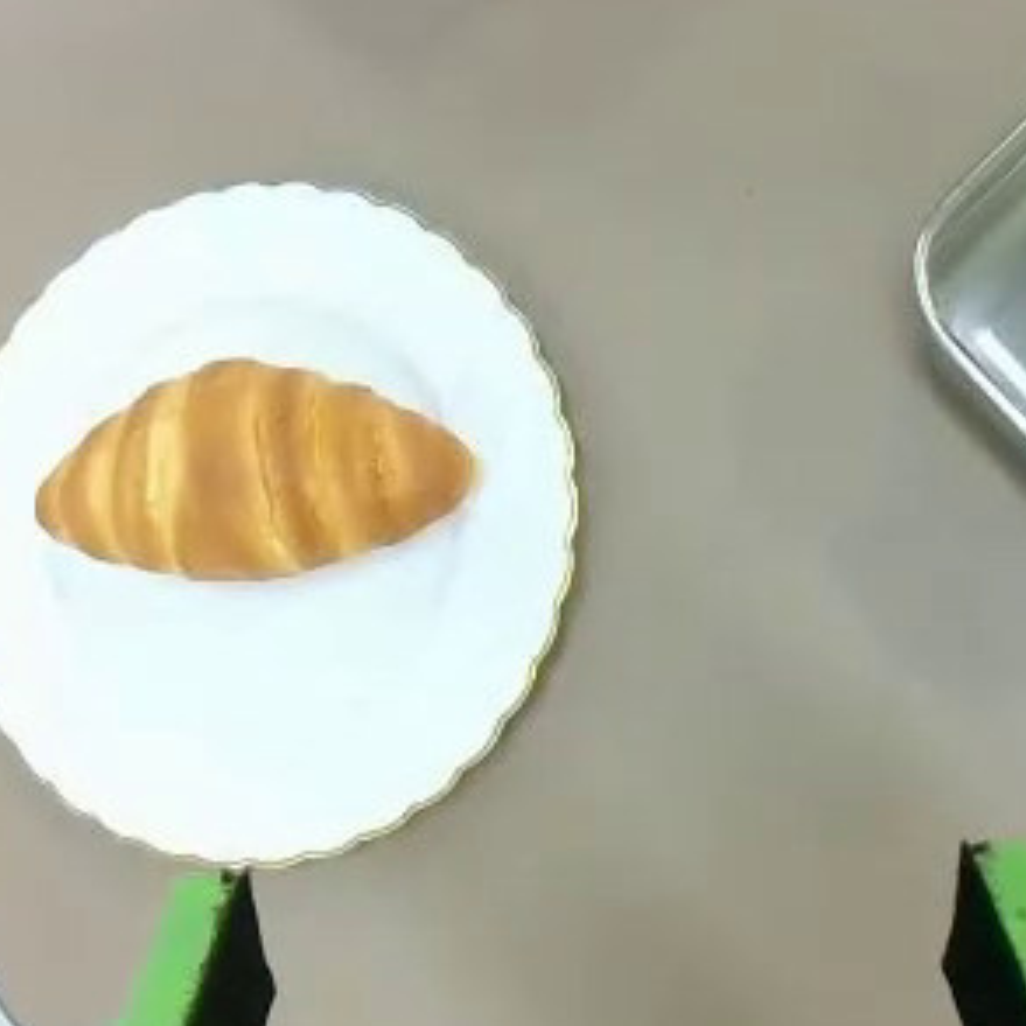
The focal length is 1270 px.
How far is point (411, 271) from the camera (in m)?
0.40
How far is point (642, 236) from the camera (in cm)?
39.6
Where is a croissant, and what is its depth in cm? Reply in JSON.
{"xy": [246, 470], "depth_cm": 36.2}
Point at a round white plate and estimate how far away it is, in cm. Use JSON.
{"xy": [264, 723], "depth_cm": 39.2}
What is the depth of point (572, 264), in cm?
39.9
